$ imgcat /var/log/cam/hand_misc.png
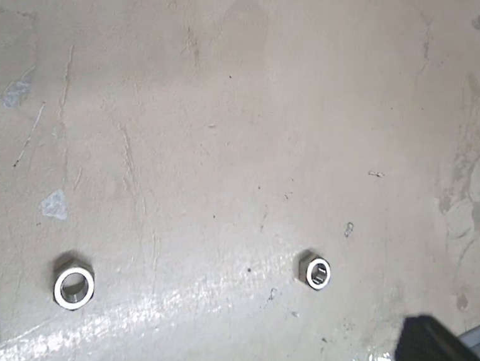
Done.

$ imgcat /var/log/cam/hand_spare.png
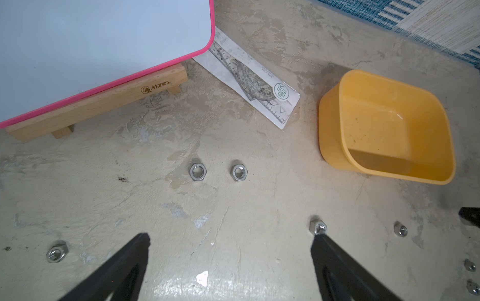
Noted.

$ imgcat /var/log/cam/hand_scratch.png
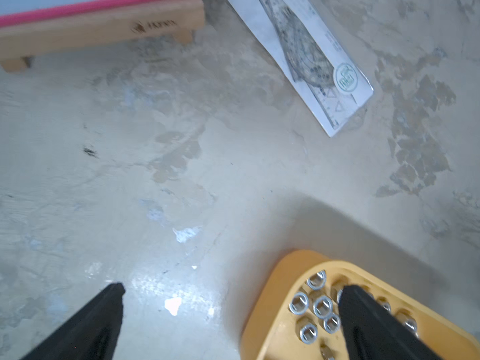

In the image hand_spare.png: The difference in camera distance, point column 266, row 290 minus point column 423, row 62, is -191mm.
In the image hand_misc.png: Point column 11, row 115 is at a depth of 243mm.
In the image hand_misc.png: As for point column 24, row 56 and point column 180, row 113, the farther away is point column 180, row 113.
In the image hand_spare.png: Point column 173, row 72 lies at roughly 207mm from the camera.
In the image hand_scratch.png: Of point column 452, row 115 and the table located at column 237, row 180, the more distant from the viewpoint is point column 452, row 115.
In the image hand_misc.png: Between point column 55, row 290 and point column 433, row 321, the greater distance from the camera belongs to point column 55, row 290.
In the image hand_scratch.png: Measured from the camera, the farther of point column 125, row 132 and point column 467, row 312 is point column 467, row 312.
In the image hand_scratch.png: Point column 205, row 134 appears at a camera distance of 235mm.
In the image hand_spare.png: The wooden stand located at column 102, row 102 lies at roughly 185mm from the camera.
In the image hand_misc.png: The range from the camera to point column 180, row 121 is 288mm.
